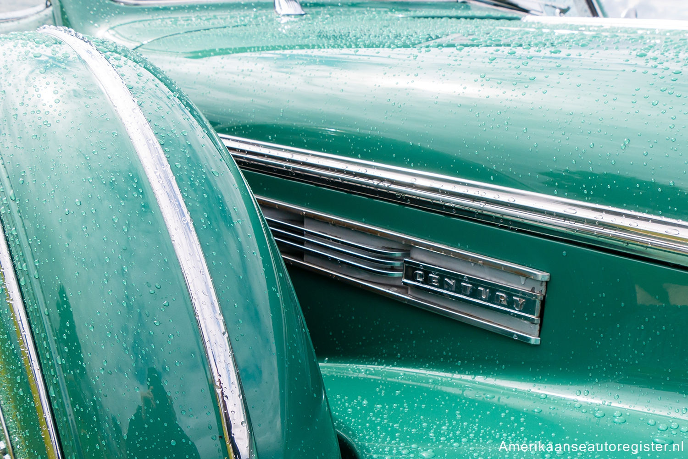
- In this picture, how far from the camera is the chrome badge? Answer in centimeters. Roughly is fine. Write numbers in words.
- One hundred one centimetres
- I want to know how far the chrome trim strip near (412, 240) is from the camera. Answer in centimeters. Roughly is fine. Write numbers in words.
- One hundred three centimetres
